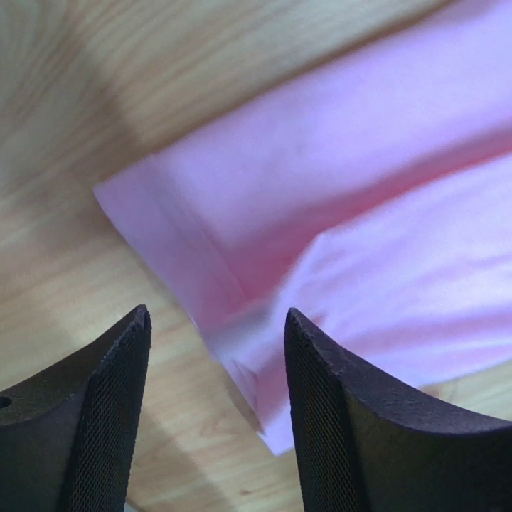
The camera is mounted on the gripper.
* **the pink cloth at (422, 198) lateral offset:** 0.08 meters to the right
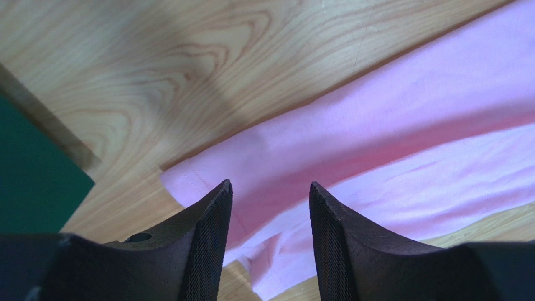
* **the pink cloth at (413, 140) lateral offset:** 0.11 meters to the right
